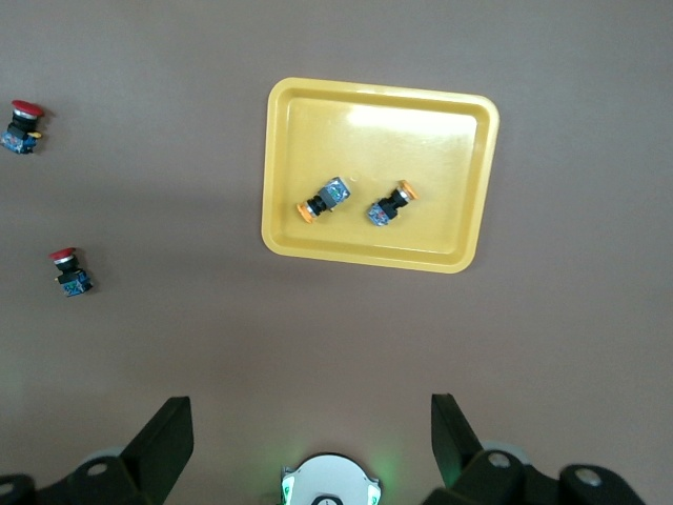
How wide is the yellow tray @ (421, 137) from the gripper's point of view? 0.331 meters
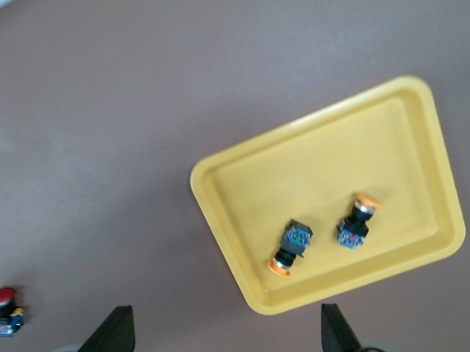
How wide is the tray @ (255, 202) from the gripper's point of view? 0.331 meters
